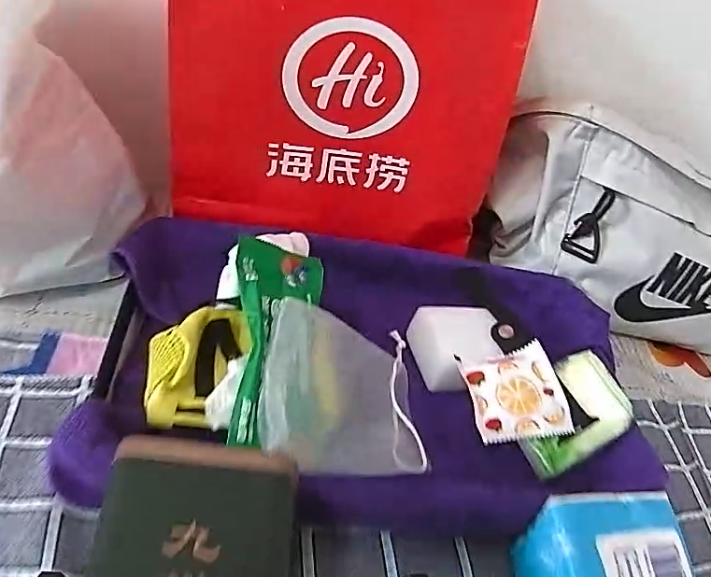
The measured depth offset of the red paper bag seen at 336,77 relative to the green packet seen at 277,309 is 4.9 cm.
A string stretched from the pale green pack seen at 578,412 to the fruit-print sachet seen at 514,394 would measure 4.5 cm.
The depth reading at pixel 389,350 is 38.1 cm.
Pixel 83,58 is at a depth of 40.4 cm.
